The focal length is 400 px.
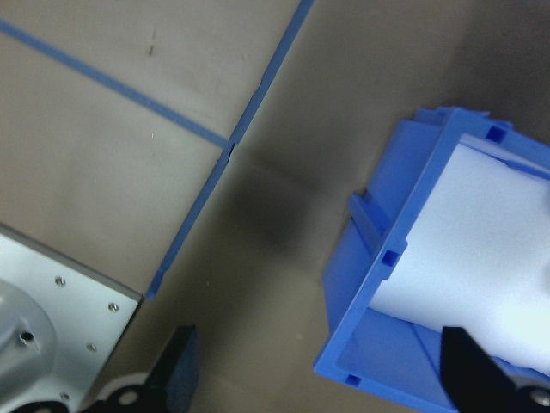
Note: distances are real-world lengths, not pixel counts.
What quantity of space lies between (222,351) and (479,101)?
0.357 metres

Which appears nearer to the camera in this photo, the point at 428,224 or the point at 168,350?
the point at 168,350

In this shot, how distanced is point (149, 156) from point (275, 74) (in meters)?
0.141

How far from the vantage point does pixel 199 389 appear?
44.4 centimetres

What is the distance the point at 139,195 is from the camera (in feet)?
1.269

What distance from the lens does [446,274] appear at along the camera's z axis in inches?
15.17

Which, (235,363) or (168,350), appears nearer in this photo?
(168,350)

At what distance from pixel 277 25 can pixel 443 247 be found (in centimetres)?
25.4

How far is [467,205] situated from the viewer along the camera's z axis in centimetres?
36.7

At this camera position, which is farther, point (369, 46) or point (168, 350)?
point (369, 46)

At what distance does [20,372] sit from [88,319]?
0.248ft

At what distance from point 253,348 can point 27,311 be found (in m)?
0.236

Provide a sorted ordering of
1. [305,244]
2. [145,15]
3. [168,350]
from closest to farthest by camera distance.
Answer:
[168,350], [145,15], [305,244]

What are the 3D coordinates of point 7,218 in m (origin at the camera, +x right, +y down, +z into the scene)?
(-0.270, 0.011, 0.395)

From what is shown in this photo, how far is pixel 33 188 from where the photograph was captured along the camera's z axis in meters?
0.387

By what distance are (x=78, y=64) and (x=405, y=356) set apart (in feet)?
1.240

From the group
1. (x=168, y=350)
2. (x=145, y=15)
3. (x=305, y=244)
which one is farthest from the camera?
(x=305, y=244)

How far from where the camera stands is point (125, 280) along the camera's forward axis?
1.348 feet

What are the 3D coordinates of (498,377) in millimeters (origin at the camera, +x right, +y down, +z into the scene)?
(59, 46, 107)

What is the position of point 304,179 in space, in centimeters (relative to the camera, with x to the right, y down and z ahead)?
(2.5, -2.6, 38.1)

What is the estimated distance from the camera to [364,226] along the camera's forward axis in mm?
318

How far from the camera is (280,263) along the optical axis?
0.404 metres

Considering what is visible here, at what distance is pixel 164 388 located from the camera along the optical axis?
0.107 meters
